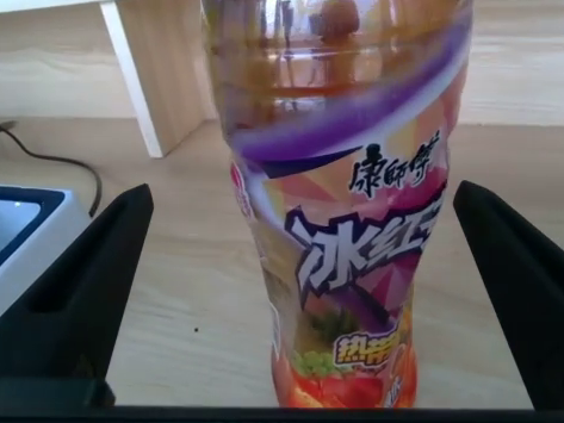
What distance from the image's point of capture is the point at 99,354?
8.3 cm

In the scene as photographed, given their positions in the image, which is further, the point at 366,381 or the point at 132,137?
the point at 132,137

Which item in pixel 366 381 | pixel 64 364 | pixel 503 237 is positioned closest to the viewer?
pixel 64 364

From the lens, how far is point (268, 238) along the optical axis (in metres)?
0.099

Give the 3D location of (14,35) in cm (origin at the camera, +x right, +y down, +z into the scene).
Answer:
(-35.5, -23.5, 50.7)

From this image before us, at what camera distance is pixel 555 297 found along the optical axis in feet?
0.255

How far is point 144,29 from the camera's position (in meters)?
0.371

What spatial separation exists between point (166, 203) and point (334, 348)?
250 millimetres

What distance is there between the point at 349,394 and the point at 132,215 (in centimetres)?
9.5

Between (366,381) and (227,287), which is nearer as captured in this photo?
(366,381)

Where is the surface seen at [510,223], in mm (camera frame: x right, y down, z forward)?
(58, 3, 99)

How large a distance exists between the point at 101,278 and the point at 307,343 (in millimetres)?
67

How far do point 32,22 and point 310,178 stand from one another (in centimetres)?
57.4

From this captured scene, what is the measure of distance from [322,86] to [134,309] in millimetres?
214

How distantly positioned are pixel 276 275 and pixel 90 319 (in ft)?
0.159

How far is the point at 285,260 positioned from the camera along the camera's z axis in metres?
0.101

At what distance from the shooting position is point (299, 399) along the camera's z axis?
14.6 cm

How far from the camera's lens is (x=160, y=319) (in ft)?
0.757

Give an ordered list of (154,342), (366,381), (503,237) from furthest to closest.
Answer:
1. (154,342)
2. (366,381)
3. (503,237)

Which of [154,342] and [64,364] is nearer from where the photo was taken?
[64,364]

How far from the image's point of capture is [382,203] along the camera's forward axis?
85 millimetres

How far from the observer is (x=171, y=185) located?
359 mm

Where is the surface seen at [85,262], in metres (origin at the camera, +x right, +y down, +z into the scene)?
(-0.044, 0.012, 0.086)
